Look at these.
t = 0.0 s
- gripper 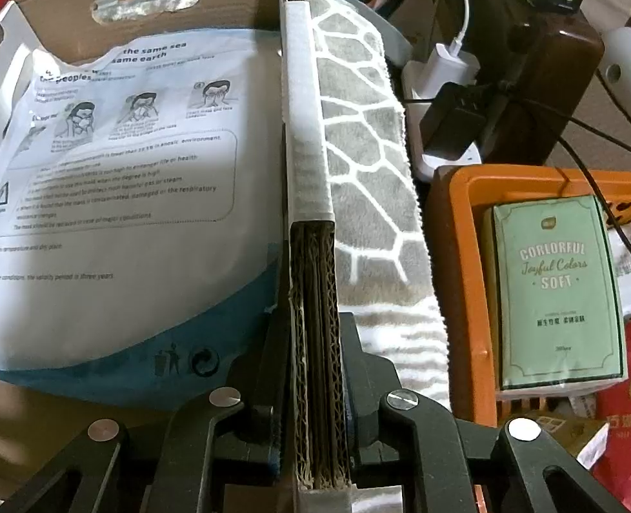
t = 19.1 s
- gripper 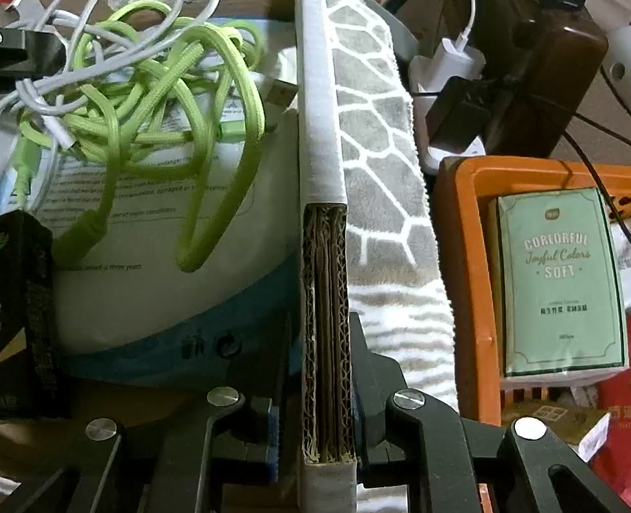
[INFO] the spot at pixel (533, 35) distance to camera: 27.8cm
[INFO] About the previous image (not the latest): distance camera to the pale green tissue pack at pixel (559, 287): 21.0cm
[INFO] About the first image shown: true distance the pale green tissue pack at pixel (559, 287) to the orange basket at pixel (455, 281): 6.7cm
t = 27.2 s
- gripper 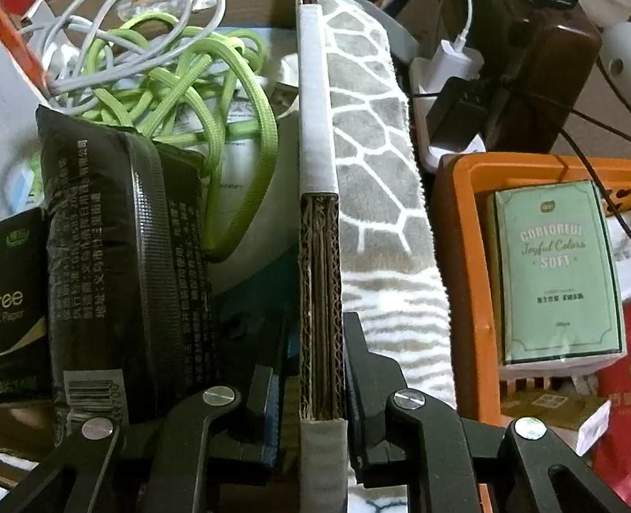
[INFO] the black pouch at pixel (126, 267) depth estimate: 9.8cm
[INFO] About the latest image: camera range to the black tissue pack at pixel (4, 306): 11.2cm
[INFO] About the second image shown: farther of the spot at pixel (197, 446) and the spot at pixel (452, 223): The spot at pixel (452, 223)
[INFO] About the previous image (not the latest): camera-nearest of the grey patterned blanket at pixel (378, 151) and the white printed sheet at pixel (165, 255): The white printed sheet
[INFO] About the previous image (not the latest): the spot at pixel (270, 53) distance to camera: 18.7cm
